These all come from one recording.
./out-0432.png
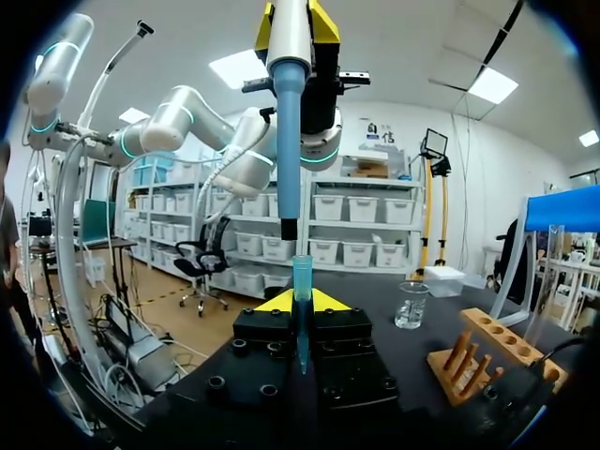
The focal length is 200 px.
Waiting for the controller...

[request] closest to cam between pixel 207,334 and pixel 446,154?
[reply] Pixel 207,334
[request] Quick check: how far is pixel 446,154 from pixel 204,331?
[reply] 3.30 m
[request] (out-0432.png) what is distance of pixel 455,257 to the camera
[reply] 1.93 m
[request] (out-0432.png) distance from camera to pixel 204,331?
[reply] 1.27 m
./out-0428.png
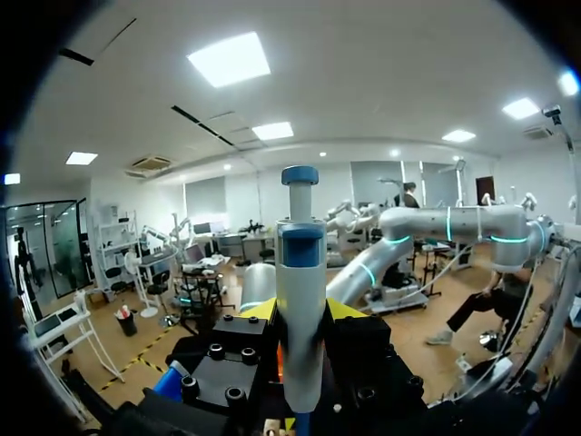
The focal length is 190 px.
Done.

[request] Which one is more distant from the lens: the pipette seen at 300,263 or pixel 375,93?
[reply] Pixel 375,93
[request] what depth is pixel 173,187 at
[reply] 5.28 m
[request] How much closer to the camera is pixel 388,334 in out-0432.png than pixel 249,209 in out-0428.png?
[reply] 5.10 m
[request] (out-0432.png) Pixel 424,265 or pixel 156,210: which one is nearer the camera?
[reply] Pixel 424,265
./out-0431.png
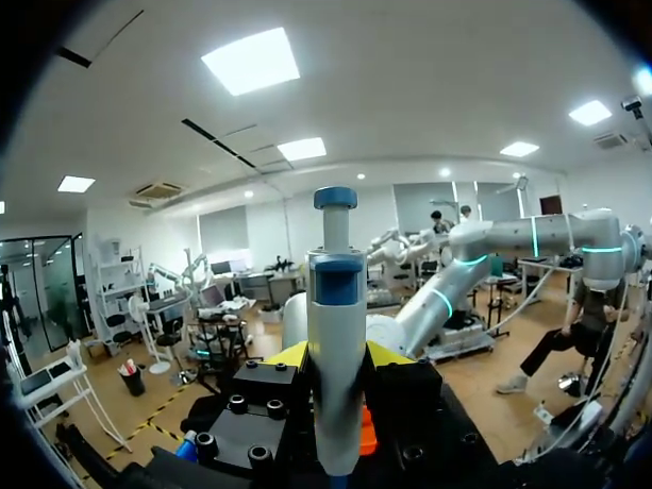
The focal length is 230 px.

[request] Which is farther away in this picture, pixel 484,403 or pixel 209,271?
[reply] Pixel 209,271
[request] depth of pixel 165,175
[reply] 2.69 m
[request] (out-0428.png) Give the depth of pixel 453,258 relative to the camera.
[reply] 3.24 m
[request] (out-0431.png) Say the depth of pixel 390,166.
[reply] 3.82 m
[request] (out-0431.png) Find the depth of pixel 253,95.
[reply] 1.60 m
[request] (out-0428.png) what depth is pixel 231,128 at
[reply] 2.53 m
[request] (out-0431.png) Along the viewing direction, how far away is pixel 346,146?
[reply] 3.09 m
